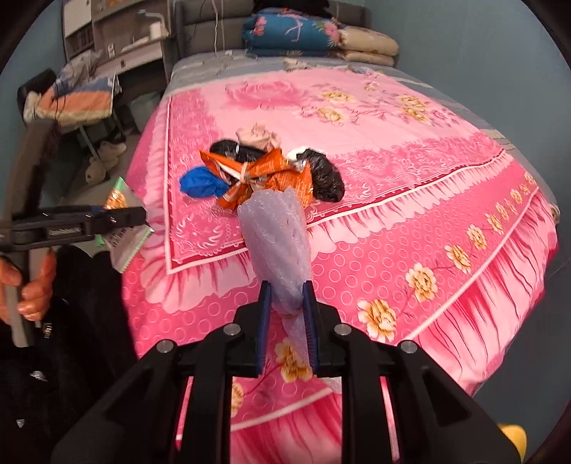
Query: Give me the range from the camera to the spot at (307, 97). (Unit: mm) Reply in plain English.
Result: Along the camera's viewing axis, the spot at (307, 97) is 581 mm out.
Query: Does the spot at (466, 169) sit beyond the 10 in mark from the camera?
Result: Yes.
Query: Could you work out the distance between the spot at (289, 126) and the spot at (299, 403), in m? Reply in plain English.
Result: The actual distance between the spot at (289, 126) and the spot at (299, 403) is close to 0.493 m.
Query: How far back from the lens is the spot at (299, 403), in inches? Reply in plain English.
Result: Seen from the camera, the spot at (299, 403) lies at a depth of 6.0 in.
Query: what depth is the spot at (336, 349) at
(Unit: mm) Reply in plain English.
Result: The distance from the camera to the spot at (336, 349) is 71 mm.
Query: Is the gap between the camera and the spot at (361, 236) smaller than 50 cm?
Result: Yes.
